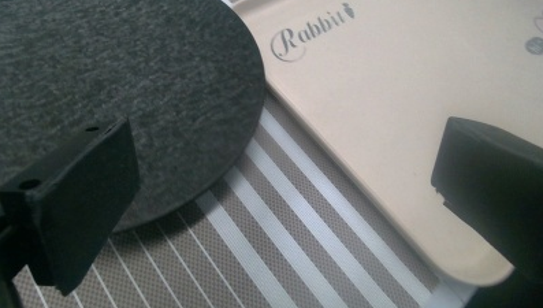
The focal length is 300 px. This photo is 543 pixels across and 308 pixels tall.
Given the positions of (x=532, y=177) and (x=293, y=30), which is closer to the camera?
(x=532, y=177)

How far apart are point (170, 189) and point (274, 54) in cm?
13.9

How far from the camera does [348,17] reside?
27.1 centimetres

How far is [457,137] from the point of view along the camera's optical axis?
0.079 meters

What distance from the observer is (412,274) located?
17.9cm

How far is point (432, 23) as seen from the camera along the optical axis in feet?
0.928

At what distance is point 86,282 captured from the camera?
15.1 cm

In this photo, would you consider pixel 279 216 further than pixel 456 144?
Yes

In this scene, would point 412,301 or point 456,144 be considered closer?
point 456,144

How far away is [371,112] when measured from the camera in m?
0.225

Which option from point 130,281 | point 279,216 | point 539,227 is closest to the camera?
point 539,227

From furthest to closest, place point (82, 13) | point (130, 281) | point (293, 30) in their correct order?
point (293, 30)
point (82, 13)
point (130, 281)

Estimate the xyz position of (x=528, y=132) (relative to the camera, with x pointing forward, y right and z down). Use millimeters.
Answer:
(241, 207, -18)

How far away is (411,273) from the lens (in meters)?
0.180

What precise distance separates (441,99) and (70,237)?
26.2 cm

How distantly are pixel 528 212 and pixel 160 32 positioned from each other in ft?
0.742

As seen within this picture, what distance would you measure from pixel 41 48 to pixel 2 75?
0.096ft

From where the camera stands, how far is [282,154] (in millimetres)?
202

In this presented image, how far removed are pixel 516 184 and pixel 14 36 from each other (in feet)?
0.899

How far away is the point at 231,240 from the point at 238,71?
0.364ft

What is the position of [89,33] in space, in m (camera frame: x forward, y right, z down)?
(0.205, -0.128, -0.085)

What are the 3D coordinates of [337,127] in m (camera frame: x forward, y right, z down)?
(0.215, 0.047, -0.019)

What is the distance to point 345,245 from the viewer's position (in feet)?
0.593
